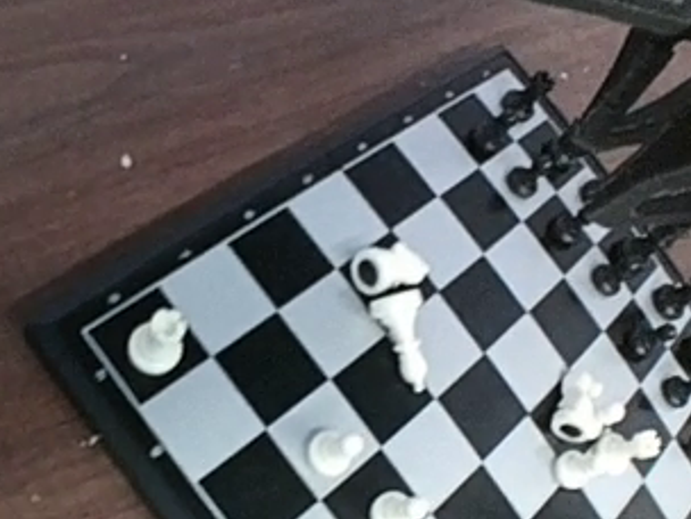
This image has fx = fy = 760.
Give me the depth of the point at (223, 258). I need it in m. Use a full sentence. The z-distance from the camera to the point at (223, 258) is 0.280 m.
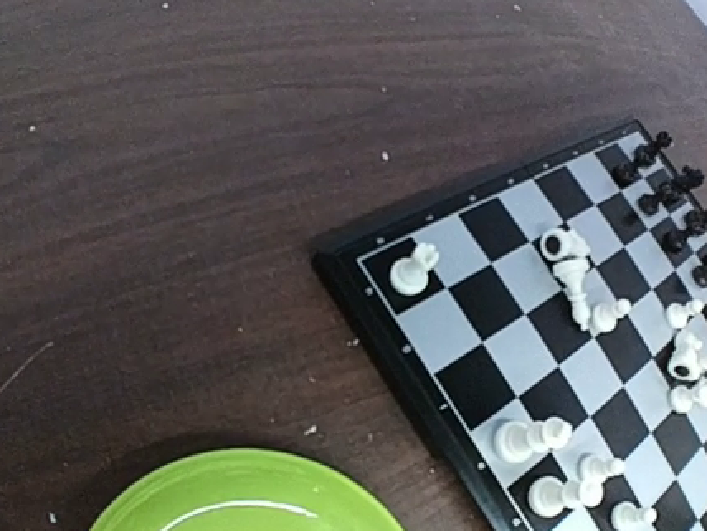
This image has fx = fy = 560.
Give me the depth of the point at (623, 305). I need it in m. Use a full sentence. The z-distance from the camera to the point at (623, 305) is 0.285 m.
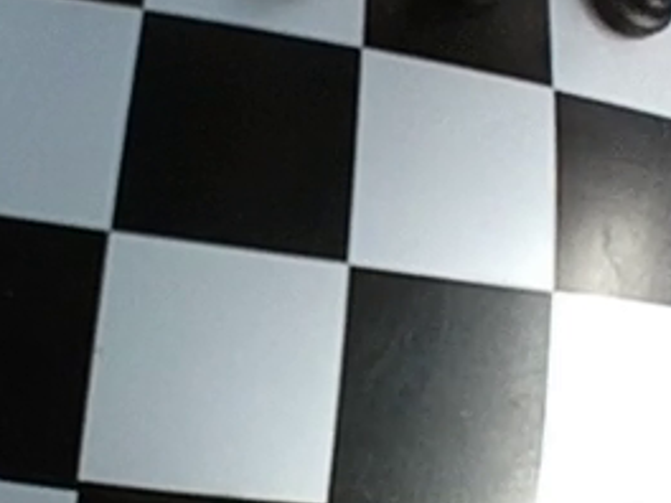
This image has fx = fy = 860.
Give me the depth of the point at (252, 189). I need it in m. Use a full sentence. The z-distance from the camera to the point at (252, 189) is 0.112 m.
